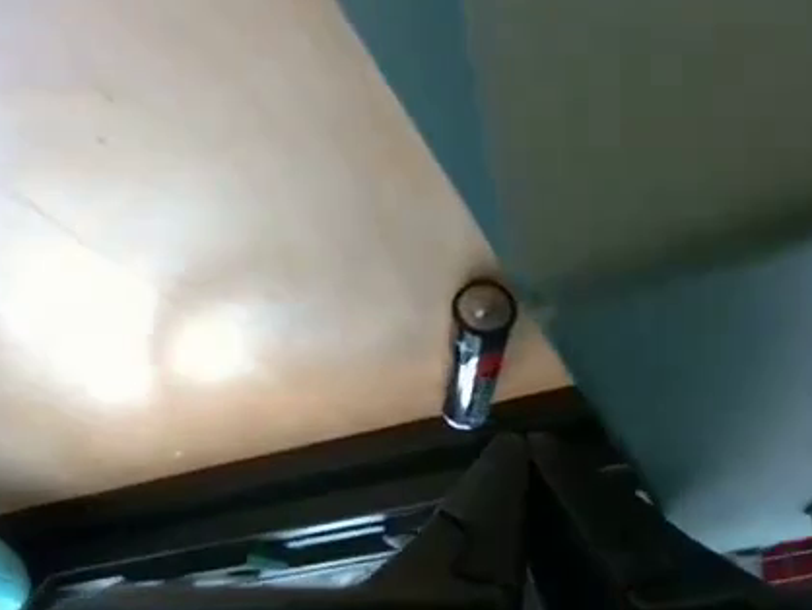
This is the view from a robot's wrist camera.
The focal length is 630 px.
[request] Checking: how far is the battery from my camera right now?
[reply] about 0.106 metres
